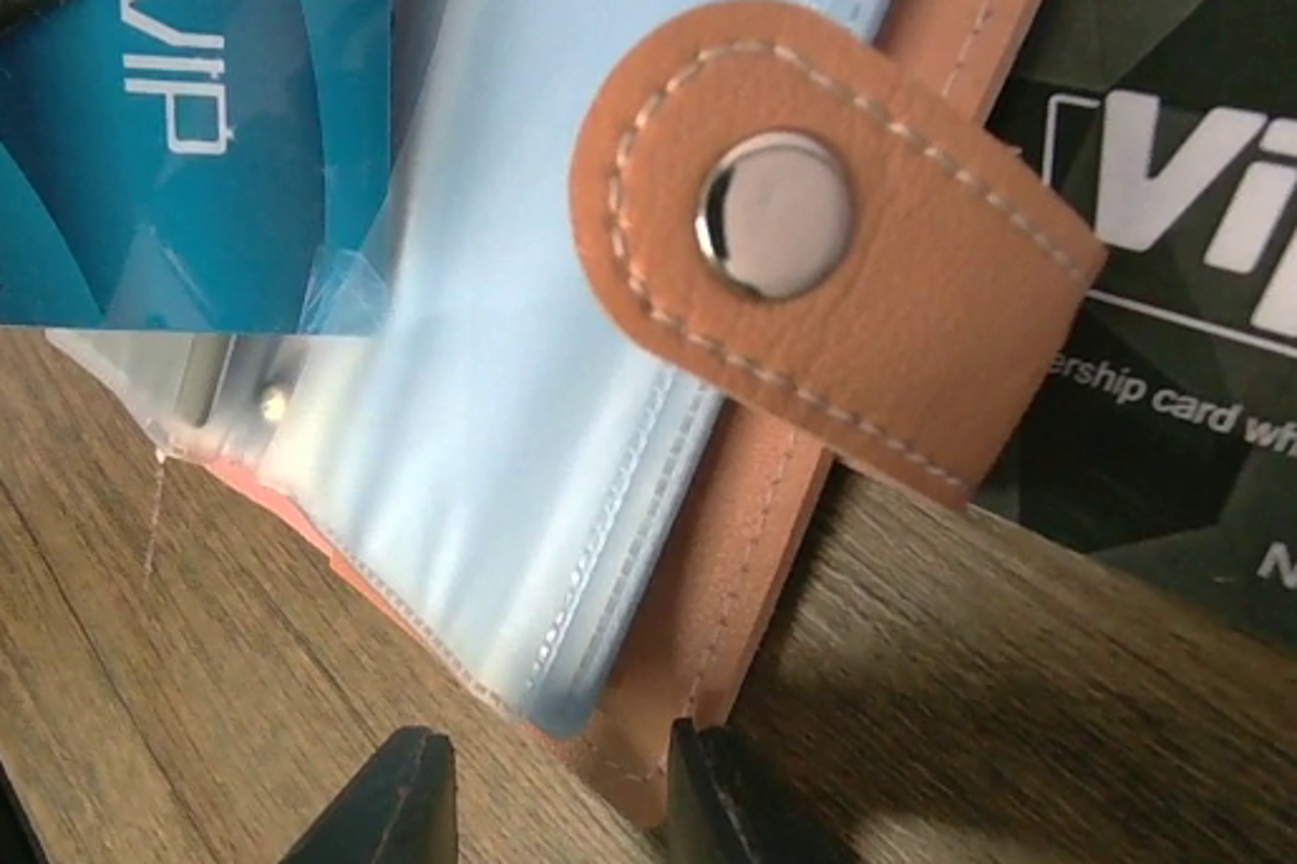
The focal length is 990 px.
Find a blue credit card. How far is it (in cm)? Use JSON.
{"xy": [164, 154], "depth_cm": 11.2}
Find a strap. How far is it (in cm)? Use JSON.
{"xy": [804, 230], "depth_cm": 5.8}
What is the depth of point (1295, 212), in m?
0.070
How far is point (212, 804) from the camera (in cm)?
15.1
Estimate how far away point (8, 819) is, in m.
0.208
